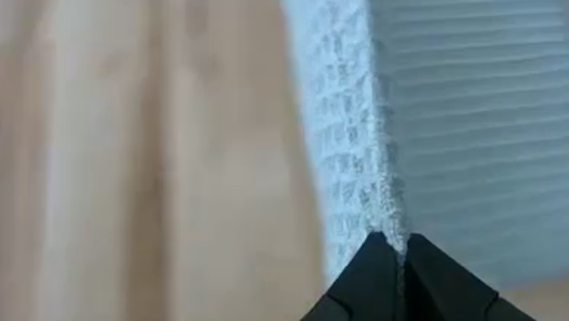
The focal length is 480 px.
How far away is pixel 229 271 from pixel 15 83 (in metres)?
0.102

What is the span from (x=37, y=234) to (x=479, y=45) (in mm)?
184

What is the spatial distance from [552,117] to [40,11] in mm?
210

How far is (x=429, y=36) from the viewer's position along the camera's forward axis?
19.7 cm

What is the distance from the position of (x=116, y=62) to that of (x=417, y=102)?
116 mm

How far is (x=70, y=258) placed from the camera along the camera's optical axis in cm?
17.1

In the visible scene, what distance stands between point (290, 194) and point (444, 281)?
0.109m

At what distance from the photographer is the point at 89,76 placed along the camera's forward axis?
0.190 meters

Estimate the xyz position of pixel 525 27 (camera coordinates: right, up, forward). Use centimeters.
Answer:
(10.8, 6.0, 20.5)

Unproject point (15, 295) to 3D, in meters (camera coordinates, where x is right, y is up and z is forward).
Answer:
(-0.086, -0.044, 0.167)

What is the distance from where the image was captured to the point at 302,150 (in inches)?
7.35

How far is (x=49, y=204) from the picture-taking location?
176 mm

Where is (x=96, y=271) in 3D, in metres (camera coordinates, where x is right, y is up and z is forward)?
(-0.062, -0.038, 0.170)

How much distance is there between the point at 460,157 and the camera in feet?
0.609

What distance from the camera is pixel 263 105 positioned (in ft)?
0.626

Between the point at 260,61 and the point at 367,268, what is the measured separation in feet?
0.423

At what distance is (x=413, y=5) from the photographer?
0.200m

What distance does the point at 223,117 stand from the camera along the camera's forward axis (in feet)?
0.618
